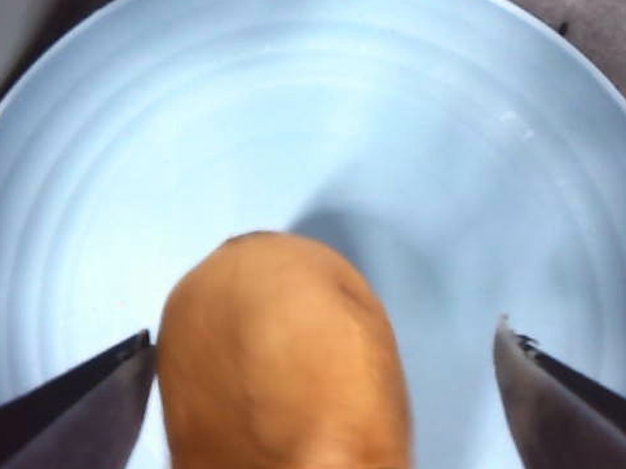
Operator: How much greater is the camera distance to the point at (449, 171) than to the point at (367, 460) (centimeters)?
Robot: 5.1
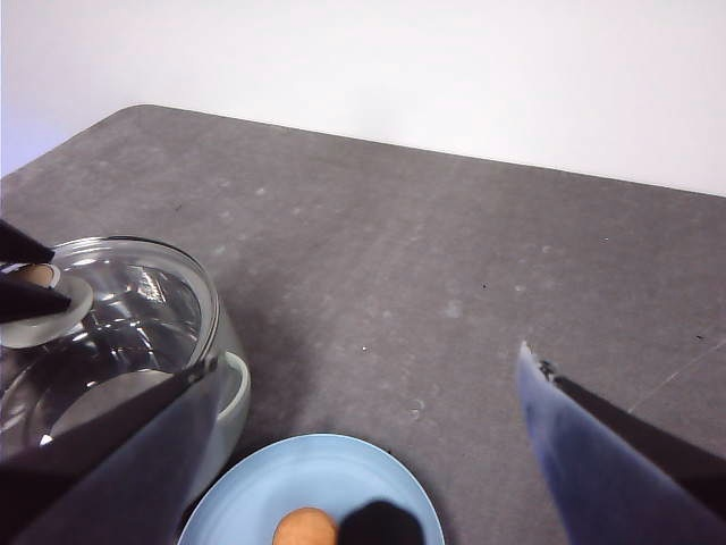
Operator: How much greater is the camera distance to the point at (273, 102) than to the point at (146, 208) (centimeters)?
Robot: 15.4
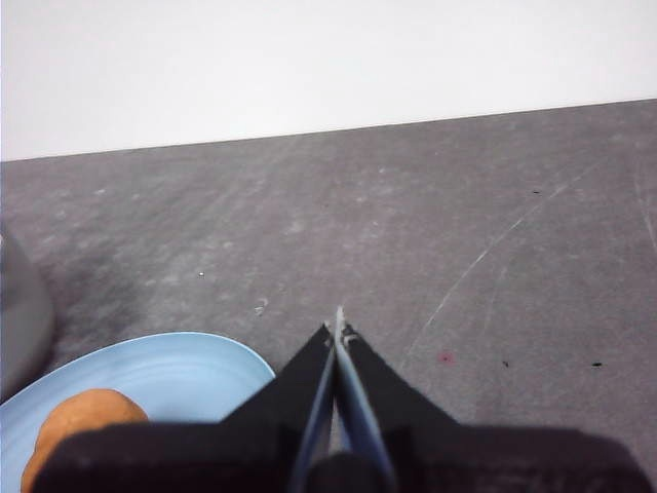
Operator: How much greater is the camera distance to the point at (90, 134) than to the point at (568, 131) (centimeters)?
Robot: 25.9
